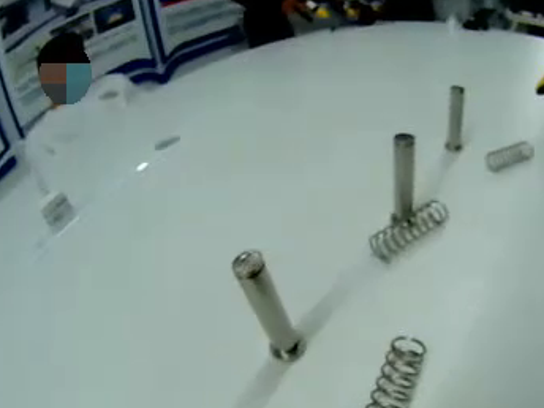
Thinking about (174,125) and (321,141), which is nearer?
(321,141)

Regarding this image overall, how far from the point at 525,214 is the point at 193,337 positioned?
221mm

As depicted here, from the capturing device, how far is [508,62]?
55.2 cm

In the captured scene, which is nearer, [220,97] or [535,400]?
[535,400]

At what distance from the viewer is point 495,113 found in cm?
31.9

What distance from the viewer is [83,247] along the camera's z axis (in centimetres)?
28.6

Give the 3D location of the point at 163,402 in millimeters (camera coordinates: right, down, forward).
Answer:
(-60, 91, 139)

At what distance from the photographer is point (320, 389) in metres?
0.125

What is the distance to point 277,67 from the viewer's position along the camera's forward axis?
71.4cm

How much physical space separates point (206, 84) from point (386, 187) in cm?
62.8

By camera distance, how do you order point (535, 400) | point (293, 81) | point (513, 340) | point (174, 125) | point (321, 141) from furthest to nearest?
point (293, 81) → point (174, 125) → point (321, 141) → point (513, 340) → point (535, 400)

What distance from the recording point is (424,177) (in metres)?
0.233

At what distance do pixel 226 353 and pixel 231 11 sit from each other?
259.8 cm

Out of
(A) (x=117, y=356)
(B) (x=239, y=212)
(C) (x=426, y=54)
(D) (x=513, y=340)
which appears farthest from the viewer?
(C) (x=426, y=54)

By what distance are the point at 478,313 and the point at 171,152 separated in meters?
0.374

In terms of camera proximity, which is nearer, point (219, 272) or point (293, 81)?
point (219, 272)

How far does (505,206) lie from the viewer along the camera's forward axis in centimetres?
18.7

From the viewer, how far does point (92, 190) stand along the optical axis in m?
0.399

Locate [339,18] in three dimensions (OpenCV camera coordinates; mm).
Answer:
(247, -892, 1399)

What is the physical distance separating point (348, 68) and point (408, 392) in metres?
0.577

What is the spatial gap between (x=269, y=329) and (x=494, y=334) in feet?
0.335

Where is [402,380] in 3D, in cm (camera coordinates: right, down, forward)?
(5.2, 7.2, 11.6)

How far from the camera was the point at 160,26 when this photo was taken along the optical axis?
190.8 centimetres
